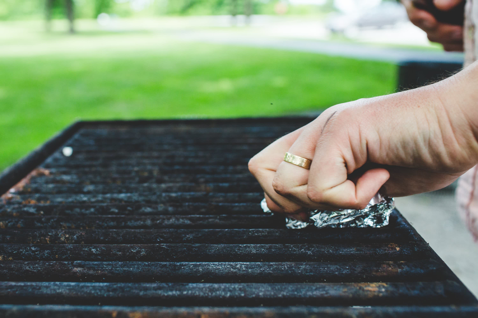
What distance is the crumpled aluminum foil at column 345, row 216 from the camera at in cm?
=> around 33.4 cm
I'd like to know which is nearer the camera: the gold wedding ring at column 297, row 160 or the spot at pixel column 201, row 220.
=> the gold wedding ring at column 297, row 160
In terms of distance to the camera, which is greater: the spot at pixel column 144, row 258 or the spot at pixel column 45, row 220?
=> the spot at pixel column 45, row 220
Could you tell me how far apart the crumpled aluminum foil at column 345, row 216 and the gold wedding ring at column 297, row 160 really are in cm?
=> around 6.5 cm
